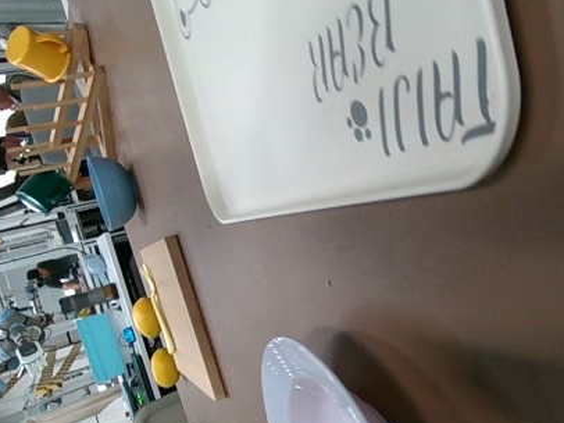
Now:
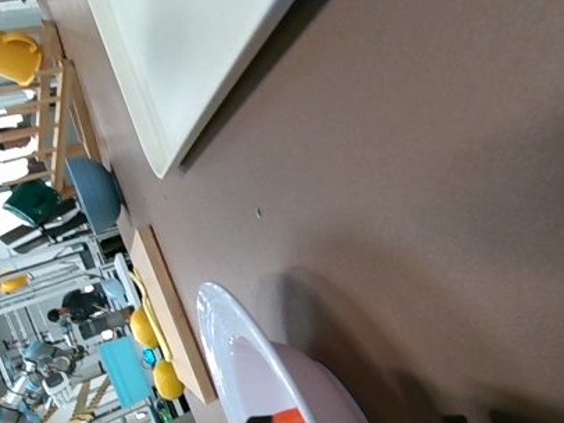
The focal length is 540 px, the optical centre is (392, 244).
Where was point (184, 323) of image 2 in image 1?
[200, 328]
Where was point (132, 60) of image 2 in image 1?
[204, 118]
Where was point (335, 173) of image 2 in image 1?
[416, 290]
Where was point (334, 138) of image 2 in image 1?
[420, 270]
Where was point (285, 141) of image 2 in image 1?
[371, 251]
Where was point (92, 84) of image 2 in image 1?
[128, 97]
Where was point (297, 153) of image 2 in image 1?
[382, 264]
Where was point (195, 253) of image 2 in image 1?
[235, 280]
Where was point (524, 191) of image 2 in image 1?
[562, 359]
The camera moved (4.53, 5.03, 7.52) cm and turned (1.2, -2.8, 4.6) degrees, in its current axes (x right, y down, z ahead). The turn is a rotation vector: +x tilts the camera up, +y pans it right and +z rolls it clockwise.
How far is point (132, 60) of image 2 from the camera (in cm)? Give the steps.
Match in image 1: (204, 118)
Lens distortion: small
With the camera's turn undone = (204, 118) rotated by (-1.2, 2.8, -4.6) degrees = (225, 146)
Parallax in x = 225 − 132 = 93 px
Pixels from centre = 225 − 392 = -167 px
Depth = (focal length × move right − pixels from centre × move ahead) / parallax = (540 × 4.53 − (-167) × 7.52) / 93 = (2446.2 − (-1255.84)) / 93 = 3702.04 / 93 = 39.8 cm
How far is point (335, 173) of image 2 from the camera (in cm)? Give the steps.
Match in image 1: (416, 290)
Lens distortion: small
With the camera's turn undone = (416, 290) rotated by (-1.2, 2.8, -4.6) degrees = (447, 298)
Parallax in y = 298 − 173 = 125 px
Pixels from centre = 298 − 244 = 54 px
Depth = (focal length × move down − pixels from centre × move ahead) / parallax = (540 × 5.03 − 54 × 7.52) / 125 = (2716.2 − 406.08) / 125 = 2310.12 / 125 = 18.5 cm
